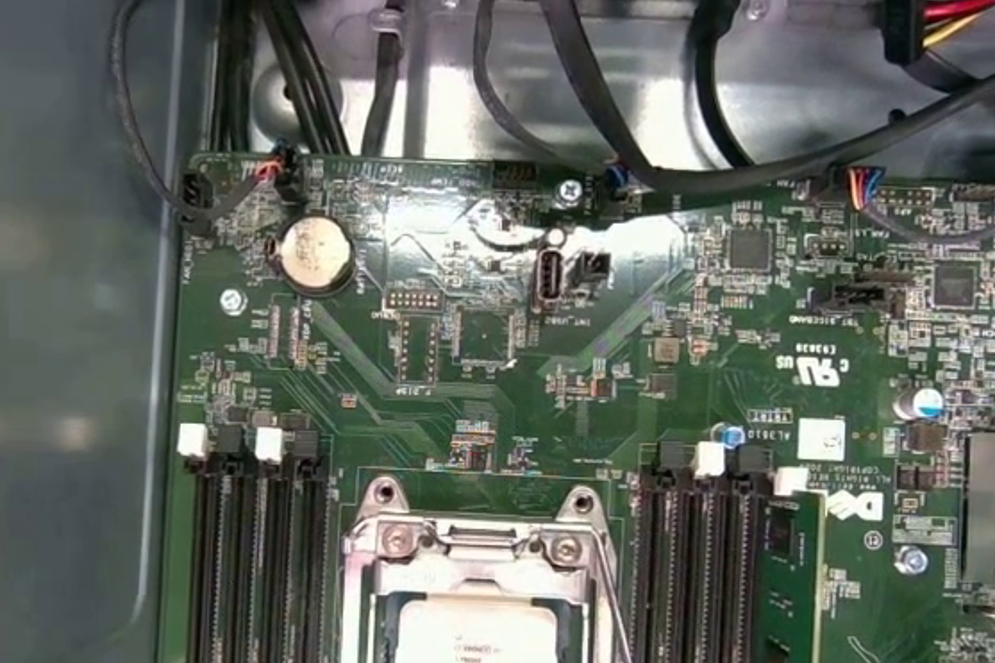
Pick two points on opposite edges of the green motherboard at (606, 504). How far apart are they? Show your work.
True size ≈ 22.4 cm
Edge pixels: (168, 502), (965, 506)
Size in pixels = √((965 - 168)² + (506 - 502)²) = 797 px
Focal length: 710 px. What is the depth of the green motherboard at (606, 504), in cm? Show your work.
Depth = focal length · true size / size in pixels = 710 · 22.4 / 797 = 20.0 cm
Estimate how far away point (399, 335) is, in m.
0.201
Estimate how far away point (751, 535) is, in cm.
19.2
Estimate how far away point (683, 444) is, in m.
0.192
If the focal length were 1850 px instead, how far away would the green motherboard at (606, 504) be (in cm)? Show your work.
Depth = focal length · true size / size in pixels = 1850 · 22.4 / 797 = 52.0 cm
